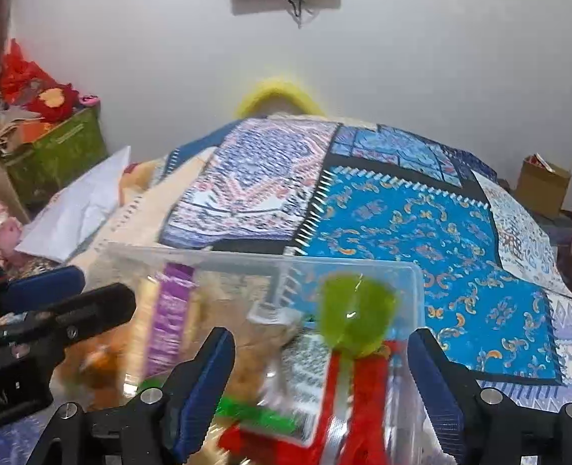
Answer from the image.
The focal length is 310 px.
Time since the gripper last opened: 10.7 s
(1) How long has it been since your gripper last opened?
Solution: 10.7 seconds
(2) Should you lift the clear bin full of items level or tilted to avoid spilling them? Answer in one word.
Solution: Level
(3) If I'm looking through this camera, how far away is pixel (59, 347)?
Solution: It's about 8.6 centimetres away.
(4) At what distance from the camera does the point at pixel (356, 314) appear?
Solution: About 17.1 centimetres from the camera.
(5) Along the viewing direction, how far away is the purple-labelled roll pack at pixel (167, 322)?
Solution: About 17.1 centimetres.
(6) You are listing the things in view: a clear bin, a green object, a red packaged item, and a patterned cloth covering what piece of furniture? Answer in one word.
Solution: Bed
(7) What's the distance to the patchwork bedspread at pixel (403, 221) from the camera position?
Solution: The patchwork bedspread at pixel (403, 221) sits about 33.4 centimetres away.
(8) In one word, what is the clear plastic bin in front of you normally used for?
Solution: Storage
